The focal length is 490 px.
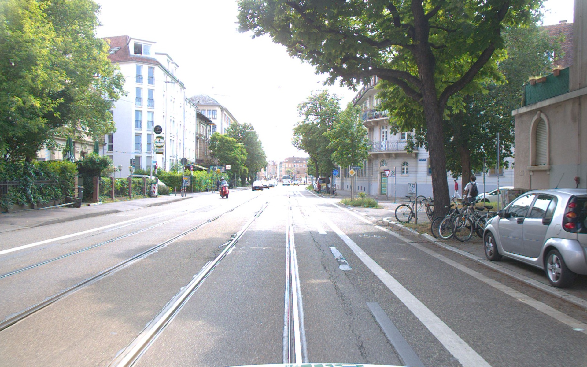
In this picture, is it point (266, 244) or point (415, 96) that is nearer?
point (266, 244)

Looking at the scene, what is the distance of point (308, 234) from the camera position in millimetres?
14573

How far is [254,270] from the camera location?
847 centimetres

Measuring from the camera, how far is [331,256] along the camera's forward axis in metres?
10.3

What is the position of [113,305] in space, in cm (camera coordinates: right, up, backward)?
(-223, -144, -597)

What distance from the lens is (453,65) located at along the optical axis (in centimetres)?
2010

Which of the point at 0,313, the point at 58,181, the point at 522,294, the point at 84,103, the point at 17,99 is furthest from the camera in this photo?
the point at 84,103

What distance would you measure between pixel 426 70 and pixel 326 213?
35.8 ft

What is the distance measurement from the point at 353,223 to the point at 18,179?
13.9 metres

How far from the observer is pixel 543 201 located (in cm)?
870

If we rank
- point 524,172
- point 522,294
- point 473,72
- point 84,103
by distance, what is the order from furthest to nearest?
point 84,103, point 524,172, point 473,72, point 522,294

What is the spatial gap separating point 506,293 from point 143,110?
6007 centimetres

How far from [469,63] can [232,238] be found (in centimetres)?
1022

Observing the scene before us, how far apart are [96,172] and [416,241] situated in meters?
21.7

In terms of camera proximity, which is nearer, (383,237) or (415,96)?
(383,237)

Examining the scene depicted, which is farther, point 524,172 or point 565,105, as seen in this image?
point 524,172

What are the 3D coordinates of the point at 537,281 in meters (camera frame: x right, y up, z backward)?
(3.88, -1.56, -8.04)

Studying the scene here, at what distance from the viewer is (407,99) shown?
1849 cm

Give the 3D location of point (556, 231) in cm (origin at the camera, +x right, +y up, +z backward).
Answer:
(407, -77, -779)

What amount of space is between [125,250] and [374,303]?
21.4 feet

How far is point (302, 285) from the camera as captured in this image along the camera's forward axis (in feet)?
24.2

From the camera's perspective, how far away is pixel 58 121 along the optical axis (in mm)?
21893

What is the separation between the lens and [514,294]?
23.5ft
